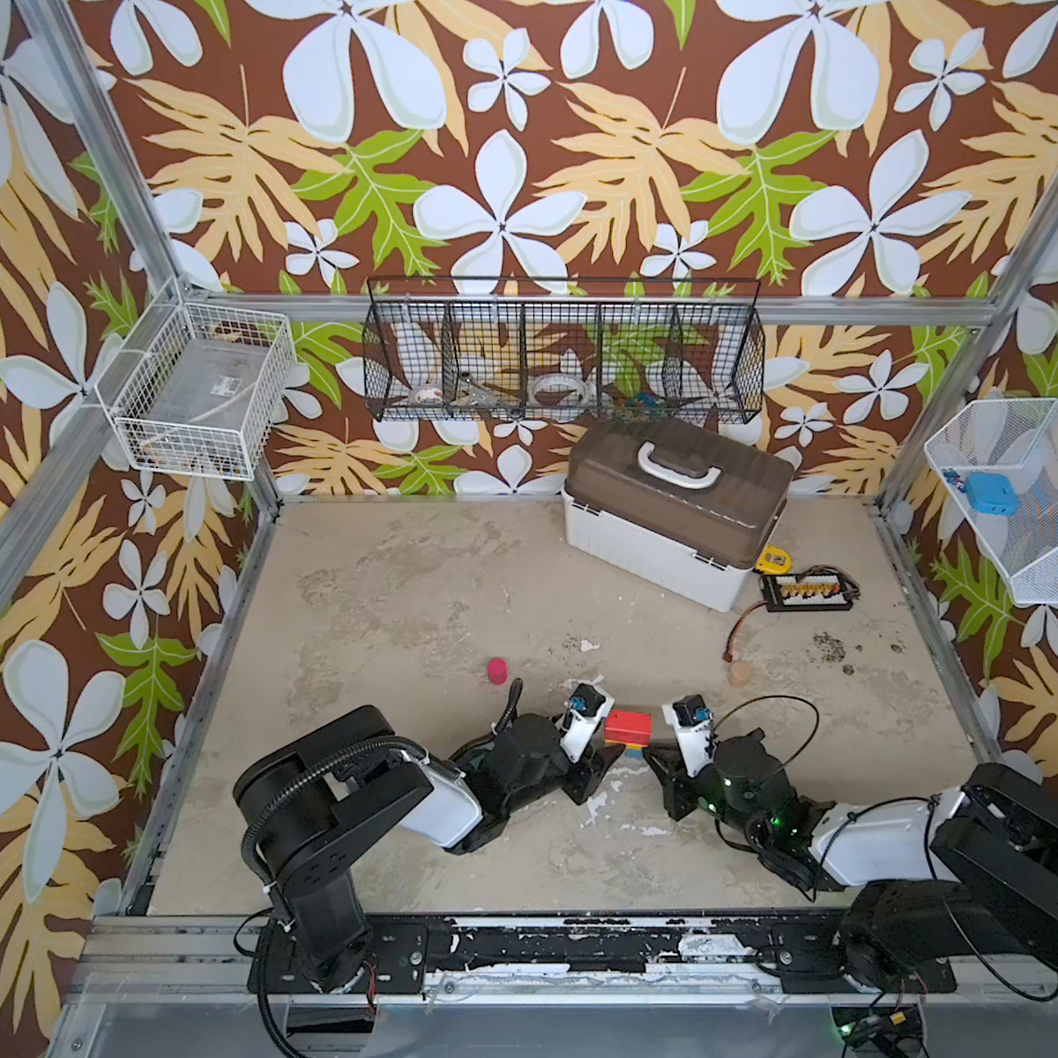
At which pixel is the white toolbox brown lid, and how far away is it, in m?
(682, 509), 0.964 m
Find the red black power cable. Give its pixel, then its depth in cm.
(726, 656), 100.9 cm
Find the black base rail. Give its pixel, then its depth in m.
(803, 953), 0.755 m
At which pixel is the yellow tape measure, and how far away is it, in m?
(774, 560), 1.112 m
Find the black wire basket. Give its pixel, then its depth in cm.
(448, 348), 98.0 cm
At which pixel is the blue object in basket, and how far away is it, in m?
(992, 493), 0.872 m
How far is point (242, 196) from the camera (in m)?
0.847
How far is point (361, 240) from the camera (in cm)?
88.7
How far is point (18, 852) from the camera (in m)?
0.666
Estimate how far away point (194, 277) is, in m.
0.930
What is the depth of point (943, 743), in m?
0.932
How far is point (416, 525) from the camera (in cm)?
119.3
